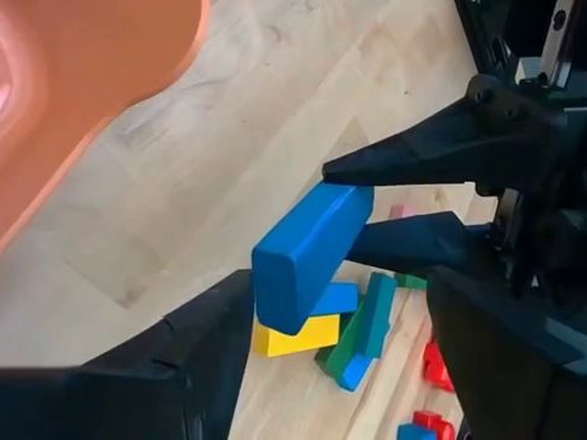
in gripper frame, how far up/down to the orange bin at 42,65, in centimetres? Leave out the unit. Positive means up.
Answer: 6.2
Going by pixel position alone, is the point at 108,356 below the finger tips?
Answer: yes
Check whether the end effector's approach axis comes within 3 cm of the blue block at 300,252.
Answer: yes
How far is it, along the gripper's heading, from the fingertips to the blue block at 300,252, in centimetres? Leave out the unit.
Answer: 0.6
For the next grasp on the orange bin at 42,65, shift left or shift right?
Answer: left
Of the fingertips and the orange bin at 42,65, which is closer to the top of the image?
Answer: the orange bin at 42,65
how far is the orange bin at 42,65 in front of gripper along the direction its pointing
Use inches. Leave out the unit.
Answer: 3.9
